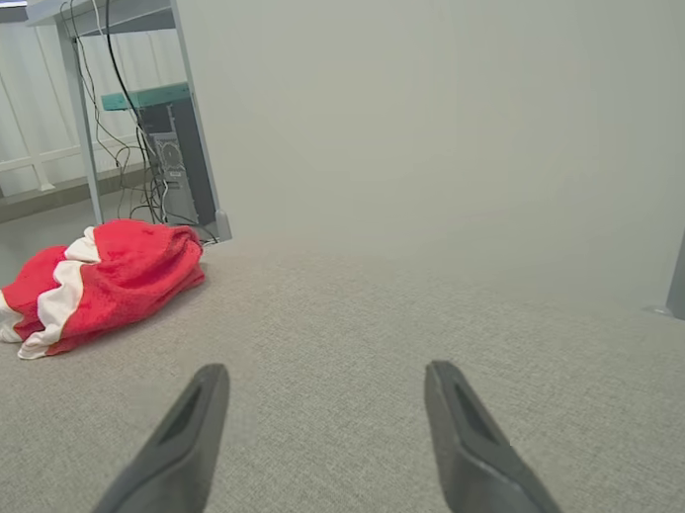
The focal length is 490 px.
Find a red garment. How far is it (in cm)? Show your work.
Pixel: (94, 287)
Edges: (4, 319), (198, 239)
Size in the image = sqrt((198 - 4)^2 + (319 - 239)^2) = 210 px
True size ≈ 17.1 cm
Distance from the camera = focal length * true size / size in the image = 490 * 17.1 / 210 = 39.9 cm
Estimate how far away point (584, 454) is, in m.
0.23
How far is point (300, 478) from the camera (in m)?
0.23
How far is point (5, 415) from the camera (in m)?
0.31
